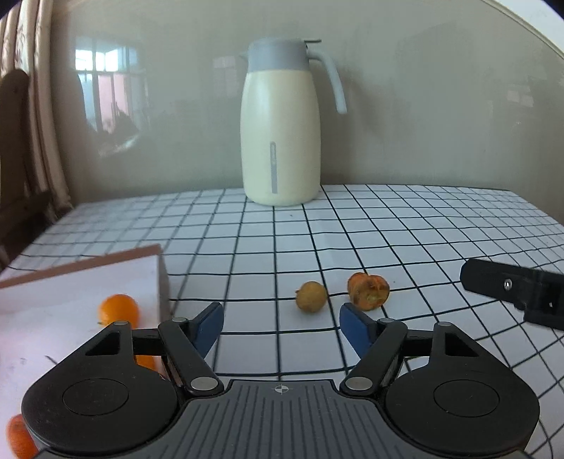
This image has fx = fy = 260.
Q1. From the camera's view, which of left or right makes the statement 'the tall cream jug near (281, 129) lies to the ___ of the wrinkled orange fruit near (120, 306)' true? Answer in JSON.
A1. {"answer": "right"}

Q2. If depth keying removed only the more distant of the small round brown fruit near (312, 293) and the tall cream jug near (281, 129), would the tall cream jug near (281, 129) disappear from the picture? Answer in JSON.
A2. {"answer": "yes"}

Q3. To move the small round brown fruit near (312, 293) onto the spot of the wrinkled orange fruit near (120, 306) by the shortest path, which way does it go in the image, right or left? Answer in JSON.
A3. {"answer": "left"}

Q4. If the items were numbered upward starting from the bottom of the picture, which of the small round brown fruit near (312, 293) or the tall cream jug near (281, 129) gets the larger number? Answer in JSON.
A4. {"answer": "the tall cream jug"}

